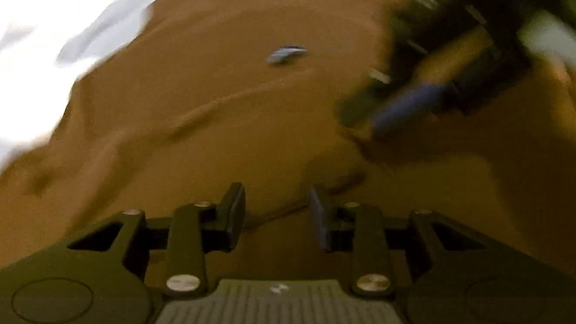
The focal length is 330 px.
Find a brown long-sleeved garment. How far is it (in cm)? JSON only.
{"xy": [221, 139], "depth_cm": 22.4}
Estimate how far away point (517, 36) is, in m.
0.148
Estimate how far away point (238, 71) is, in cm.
26.8
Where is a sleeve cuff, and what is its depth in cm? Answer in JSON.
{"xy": [354, 135], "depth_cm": 22.1}
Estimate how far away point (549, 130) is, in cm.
19.2
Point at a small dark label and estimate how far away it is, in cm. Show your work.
Position in the image: (286, 54)
Opposite edges: (268, 63), (301, 47)
Span in pixels = sqrt((301 - 268)^2 + (63 - 47)^2) = 37 px
True span ≈ 3.2 cm
Depth = focal length * true span / span in pixels = 330 * 3.2 / 37 = 28.5 cm
